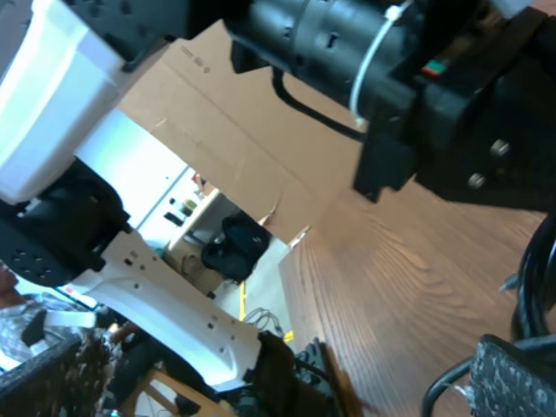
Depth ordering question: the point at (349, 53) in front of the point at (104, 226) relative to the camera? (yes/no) yes
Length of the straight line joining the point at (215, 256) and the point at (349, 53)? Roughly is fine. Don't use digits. three thousand eight hundred ninety-one millimetres
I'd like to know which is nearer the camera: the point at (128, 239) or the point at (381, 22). the point at (381, 22)
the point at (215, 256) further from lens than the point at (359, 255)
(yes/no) yes
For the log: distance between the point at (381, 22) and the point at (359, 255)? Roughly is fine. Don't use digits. six hundred twelve millimetres
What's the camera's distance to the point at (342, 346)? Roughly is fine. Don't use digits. six hundred millimetres
